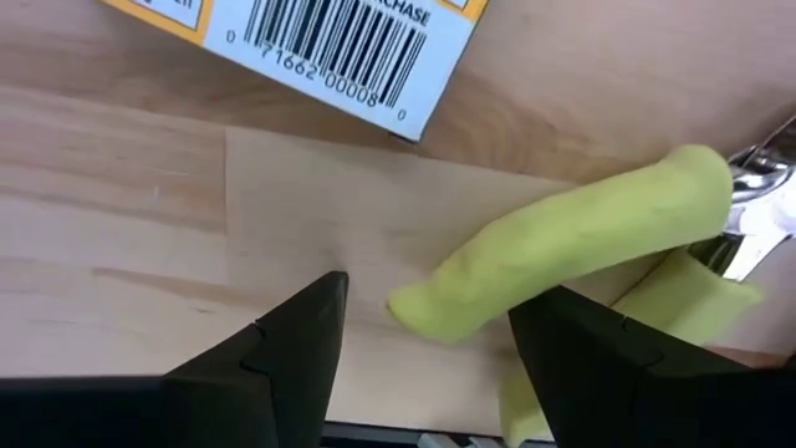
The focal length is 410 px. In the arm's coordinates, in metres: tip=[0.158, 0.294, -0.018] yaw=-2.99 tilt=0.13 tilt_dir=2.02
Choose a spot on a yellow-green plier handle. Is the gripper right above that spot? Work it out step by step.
Yellow-green plier handle: at (561, 243)
Spot straight below the gripper: (437, 293)
Gap right in the picture ≈ 0.023 m
Gap up in the picture ≈ 0.024 m
Picture right, in the arm's axes = (cos(yaw), sin(yaw)) = (cos(-2.99), sin(-2.99)) = (-0.989, -0.151)
Picture up, in the arm's axes = (-sin(yaw), cos(yaw)) = (0.151, -0.989)
Move = gap right × picture right + gap up × picture up = 0.023 × (-0.989, -0.151) + 0.024 × (0.151, -0.989) = (-0.019, -0.027) m
Target = tip + move = (0.158, 0.294) + (-0.019, -0.027) = (0.139, 0.267) m
Length of the move = √((-0.019)² + (-0.027)²) = 0.033 m
Lined up (within 0.02 m)? 0.033 ≥ 0.02, so no
